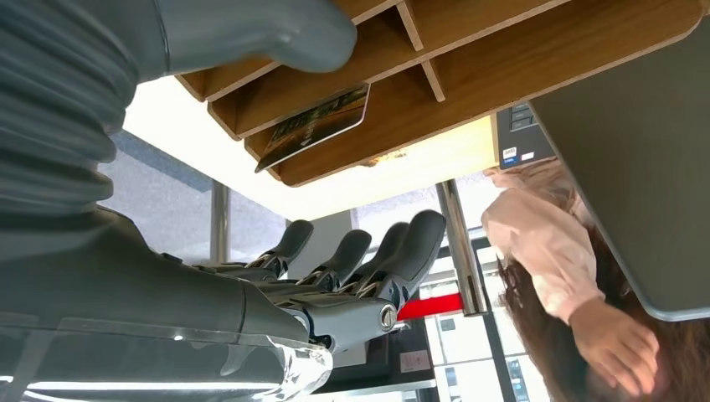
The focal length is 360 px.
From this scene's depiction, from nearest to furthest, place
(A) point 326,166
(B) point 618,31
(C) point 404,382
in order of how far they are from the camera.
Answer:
(B) point 618,31 → (A) point 326,166 → (C) point 404,382

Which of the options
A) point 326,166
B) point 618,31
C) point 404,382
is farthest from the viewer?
point 404,382

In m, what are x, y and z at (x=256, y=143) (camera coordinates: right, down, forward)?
(-0.052, -0.033, 0.192)

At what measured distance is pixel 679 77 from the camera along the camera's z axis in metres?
0.169

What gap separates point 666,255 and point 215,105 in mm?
196

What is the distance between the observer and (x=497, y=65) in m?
0.160

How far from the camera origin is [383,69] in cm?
15.1

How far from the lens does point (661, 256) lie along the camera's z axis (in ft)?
0.412

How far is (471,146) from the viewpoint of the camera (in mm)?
451

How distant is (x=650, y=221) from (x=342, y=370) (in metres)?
0.824

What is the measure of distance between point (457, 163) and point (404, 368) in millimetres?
572

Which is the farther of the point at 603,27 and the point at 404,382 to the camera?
the point at 404,382

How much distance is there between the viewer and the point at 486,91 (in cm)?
15.9

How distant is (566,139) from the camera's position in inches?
6.99

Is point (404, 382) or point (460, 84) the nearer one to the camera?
point (460, 84)

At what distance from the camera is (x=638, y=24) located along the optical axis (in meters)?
0.139

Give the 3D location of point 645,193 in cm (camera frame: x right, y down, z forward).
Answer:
(11.7, -0.5, 14.3)

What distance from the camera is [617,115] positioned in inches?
6.79

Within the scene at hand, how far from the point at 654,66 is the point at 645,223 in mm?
97

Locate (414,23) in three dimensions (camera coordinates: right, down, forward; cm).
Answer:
(2.4, -7.2, 14.2)

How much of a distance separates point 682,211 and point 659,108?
6.0 cm

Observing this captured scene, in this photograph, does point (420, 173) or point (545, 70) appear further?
point (420, 173)

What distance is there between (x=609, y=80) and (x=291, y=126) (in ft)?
0.544
